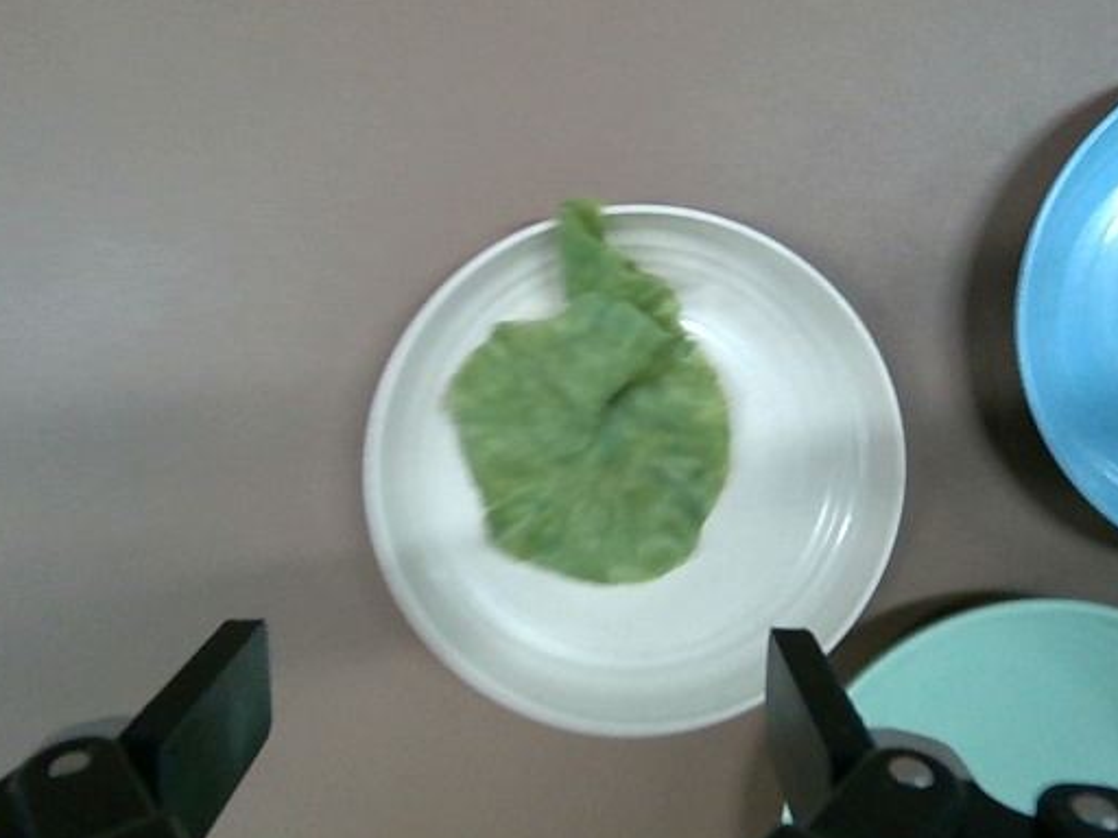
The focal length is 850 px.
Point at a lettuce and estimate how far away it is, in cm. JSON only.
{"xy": [597, 452], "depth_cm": 32.0}
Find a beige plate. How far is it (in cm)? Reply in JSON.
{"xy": [828, 535], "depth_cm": 32.4}
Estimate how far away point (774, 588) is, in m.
0.328
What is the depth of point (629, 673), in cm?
32.4
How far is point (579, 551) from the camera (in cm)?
32.4
